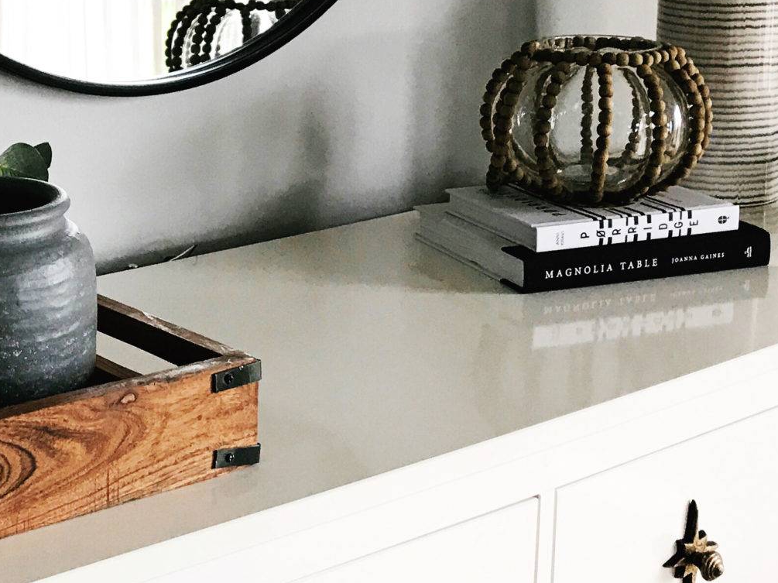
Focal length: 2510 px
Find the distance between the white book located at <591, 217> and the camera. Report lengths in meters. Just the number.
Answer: 2.08
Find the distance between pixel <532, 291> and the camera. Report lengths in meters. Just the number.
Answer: 2.07
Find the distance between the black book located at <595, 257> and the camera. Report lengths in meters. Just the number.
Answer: 2.08
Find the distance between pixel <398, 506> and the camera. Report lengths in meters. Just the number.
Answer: 1.72
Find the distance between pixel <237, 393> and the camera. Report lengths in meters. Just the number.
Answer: 1.68
